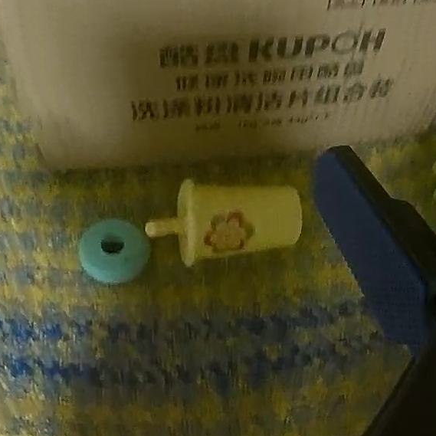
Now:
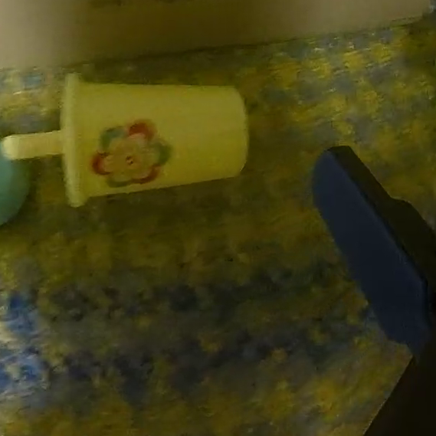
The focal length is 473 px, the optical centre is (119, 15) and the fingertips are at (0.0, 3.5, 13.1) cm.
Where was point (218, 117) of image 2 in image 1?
[284, 208]
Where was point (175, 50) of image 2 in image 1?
[249, 156]
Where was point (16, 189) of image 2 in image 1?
[143, 255]
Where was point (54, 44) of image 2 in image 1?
[165, 152]
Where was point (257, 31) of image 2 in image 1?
[307, 143]
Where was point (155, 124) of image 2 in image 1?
[244, 212]
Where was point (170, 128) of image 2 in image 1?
[253, 215]
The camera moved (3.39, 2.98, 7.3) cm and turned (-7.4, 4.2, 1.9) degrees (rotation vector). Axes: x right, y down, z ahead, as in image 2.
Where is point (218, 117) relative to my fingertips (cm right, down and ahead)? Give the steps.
Same point in image 1: (284, 208)
Lens distortion: too large to triangulate
Depth by eye ≈ 14.0 cm
Right of the camera = (x − centre x) × depth / focal length = (218 − 119) × 14.0 / 473 = 2.9 cm
Down from the camera = (y − centre y) × depth / focal length = (117 − 15) × 14.0 / 473 = 3.0 cm
From the fingertips = (right, down, depth) − fingertips = (2.9, 3.0, 14.0) − (0.0, 3.5, 13.1) = (2.9, -0.5, 0.9) cm
Would closing now pinch that exact spot? maybe
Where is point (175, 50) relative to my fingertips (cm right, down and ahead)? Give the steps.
Same point in image 1: (249, 156)
Lens distortion: too large to triangulate
Depth by eye ≈ 18.9 cm
Right of the camera = (x − centre x) × depth / focal length = (175 − 119) × 18.9 / 473 = 2.2 cm
Down from the camera = (y − centre y) × depth / focal length = (50 − 15) × 18.9 / 473 = 1.4 cm
From the fingertips = (right, down, depth) − fingertips = (2.2, 1.4, 18.9) − (0.0, 3.5, 13.1) = (2.2, -2.1, 5.8) cm
Would closing now pinch that exact spot? no
